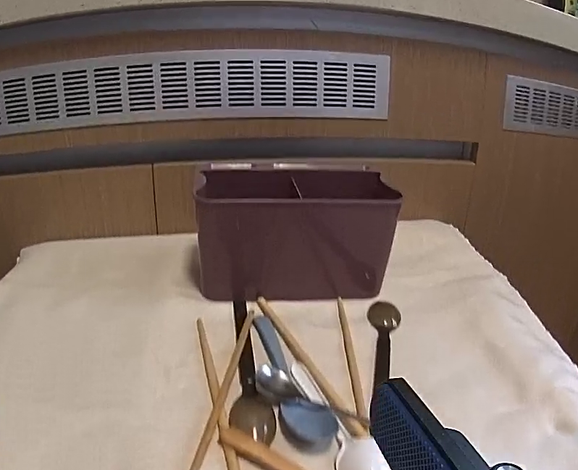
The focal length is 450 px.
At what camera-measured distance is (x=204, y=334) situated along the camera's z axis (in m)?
0.37

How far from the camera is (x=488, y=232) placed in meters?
0.66

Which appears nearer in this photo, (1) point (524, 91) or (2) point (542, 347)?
(2) point (542, 347)

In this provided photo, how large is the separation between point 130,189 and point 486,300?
1.385ft

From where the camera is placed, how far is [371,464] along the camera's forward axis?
0.823ft

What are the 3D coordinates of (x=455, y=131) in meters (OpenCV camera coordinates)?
(0.233, -0.138, 0.571)

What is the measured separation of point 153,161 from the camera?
1.679 feet

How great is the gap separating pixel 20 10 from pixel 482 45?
56.9 cm

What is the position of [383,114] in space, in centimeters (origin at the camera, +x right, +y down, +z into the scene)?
(12.3, -14.8, 54.0)

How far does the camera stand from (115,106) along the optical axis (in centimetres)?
46.2

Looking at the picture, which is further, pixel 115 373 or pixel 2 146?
pixel 2 146

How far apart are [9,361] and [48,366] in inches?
1.51

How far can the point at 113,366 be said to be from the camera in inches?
12.65

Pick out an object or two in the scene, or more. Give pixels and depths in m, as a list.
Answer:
- cream cloth-covered table (49, 336): 0.342 m

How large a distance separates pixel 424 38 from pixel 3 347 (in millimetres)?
580

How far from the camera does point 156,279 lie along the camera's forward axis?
44.0 centimetres

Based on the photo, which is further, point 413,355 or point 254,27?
point 254,27

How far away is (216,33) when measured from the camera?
45.6 cm
